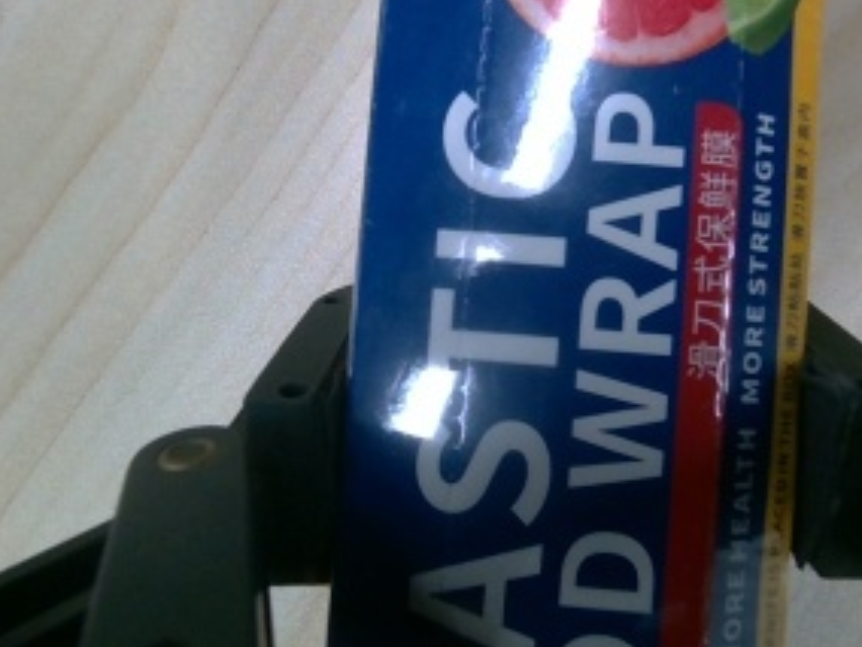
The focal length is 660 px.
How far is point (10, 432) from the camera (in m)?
0.117
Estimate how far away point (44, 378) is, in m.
0.117
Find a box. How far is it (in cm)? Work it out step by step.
Location: (575, 302)
Edges: (360, 275), (806, 295)
Apparent size = √((806 − 360)² + (295 − 275)²) = 446 px
Actual size ≈ 5.0 cm
Depth = focal length × actual size ÷ apparent size = 660 × 5.0 ÷ 446 = 7.4 cm
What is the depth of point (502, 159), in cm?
7.0
